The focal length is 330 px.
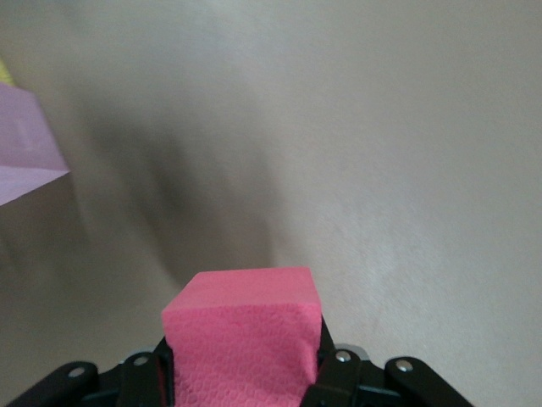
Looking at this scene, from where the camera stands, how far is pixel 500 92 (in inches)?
8.55

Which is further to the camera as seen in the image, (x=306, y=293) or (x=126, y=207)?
(x=126, y=207)

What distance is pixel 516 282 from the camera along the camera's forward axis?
22.4cm

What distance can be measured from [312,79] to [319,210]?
90 mm

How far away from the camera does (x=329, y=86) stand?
22.2 cm

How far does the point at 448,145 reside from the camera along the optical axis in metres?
0.221

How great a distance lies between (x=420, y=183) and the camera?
0.223 metres

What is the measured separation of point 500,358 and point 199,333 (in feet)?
0.738

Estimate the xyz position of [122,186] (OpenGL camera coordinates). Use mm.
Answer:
(-107, 13, -232)

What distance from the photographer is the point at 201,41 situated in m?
0.224

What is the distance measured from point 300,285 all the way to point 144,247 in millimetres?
140

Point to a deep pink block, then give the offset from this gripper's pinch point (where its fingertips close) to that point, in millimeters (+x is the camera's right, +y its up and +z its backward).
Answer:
(246, 335), offset (1, 14, 49)

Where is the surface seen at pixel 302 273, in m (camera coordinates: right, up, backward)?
(0.015, -0.034, -0.161)

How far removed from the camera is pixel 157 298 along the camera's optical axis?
0.235 meters

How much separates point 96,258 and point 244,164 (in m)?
0.127

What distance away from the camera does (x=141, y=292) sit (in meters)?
0.235

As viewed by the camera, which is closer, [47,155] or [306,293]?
[306,293]

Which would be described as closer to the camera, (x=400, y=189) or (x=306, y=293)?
(x=306, y=293)
